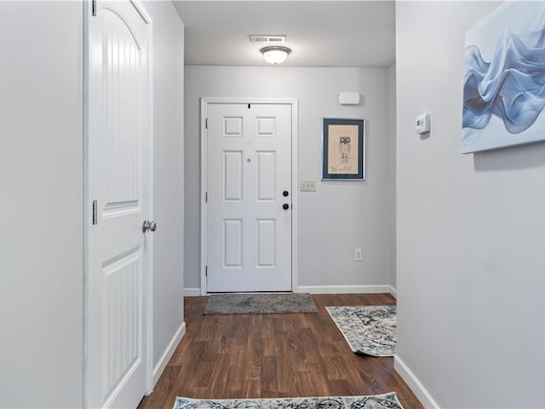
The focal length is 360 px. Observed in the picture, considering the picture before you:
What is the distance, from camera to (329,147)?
149 inches

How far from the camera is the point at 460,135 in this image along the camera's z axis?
1.45 metres

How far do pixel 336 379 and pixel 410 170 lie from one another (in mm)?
1238

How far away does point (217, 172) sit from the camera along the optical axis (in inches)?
150

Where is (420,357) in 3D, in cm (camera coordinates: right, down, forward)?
(75, 78, 182)

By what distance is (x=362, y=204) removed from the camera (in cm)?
383

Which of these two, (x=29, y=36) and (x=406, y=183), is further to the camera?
(x=406, y=183)

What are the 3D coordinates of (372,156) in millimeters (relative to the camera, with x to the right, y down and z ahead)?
(1062, -510, 3833)

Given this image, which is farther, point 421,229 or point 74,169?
point 421,229

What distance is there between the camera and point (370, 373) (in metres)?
2.10

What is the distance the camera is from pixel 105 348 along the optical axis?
1.42 meters

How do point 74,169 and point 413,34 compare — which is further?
point 413,34

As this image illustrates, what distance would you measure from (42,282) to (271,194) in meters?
2.90

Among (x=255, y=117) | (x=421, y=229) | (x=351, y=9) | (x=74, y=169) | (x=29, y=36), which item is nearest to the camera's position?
(x=29, y=36)

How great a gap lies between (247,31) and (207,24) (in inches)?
12.8

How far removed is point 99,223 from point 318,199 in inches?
107

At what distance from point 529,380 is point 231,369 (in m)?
1.57

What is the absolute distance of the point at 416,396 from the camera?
1.83 m

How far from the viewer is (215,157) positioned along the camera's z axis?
380 cm

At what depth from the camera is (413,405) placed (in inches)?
69.2

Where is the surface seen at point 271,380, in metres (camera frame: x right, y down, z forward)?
(0.00, 0.99, 2.03)

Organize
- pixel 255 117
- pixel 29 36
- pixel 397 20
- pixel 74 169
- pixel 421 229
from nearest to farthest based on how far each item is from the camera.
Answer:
pixel 29 36, pixel 74 169, pixel 421 229, pixel 397 20, pixel 255 117

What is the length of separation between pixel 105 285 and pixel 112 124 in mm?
639
